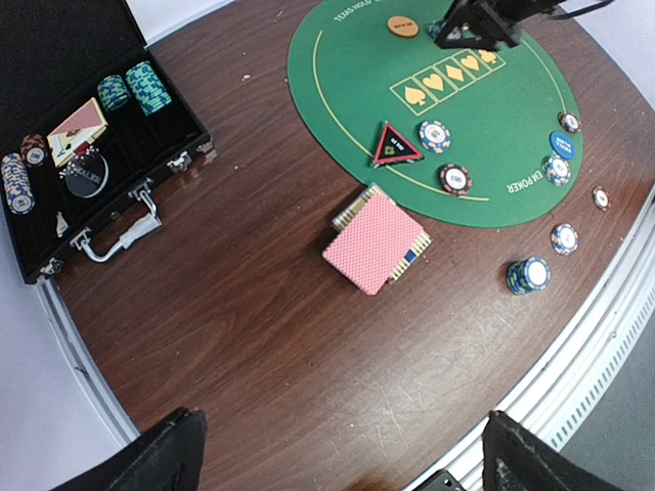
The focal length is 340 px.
the pink-backed playing cards located at (374, 243) depth (from camera) ... 13.5 inches
camera-to-triangular marker located at (396, 145) distance ... 15.5 inches
the blue disc located at (561, 143) vs the counter located at (256, 338) closest ... the counter
the surface at (201, 331) depth estimate ... 13.5 inches
